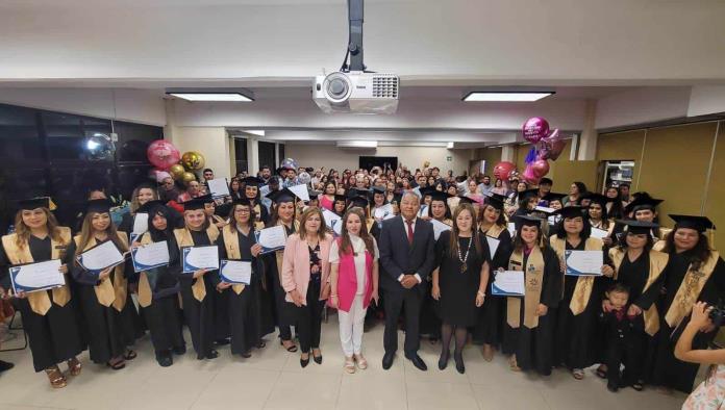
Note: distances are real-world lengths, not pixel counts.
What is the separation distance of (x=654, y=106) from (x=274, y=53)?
5.30 metres

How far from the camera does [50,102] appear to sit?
4.28 m

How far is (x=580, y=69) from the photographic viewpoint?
2.71 m

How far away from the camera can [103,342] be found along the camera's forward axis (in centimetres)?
268

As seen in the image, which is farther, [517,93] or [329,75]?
[517,93]

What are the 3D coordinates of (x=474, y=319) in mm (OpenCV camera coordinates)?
(1002, 1030, 2721)

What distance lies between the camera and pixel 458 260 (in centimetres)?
262

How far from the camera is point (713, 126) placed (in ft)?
12.8

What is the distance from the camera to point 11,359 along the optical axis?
2922 mm

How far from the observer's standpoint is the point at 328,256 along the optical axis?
2.66 metres

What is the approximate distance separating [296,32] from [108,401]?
3514 mm

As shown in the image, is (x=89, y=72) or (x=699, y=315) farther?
(x=89, y=72)

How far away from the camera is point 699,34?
8.46 feet

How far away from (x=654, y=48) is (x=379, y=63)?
7.80ft

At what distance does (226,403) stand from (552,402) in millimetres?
2693

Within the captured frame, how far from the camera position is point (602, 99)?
575cm

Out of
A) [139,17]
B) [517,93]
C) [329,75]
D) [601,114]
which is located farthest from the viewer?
[601,114]

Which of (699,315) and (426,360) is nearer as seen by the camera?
(699,315)

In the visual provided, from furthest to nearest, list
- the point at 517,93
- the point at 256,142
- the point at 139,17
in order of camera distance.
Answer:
the point at 256,142
the point at 517,93
the point at 139,17

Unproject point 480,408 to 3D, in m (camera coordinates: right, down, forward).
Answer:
(0.96, 1.65, 2.46)

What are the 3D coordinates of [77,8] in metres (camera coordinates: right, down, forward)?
(-2.68, -1.85, 2.86)

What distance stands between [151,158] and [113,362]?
4.37 meters

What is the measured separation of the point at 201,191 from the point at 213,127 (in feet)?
8.30
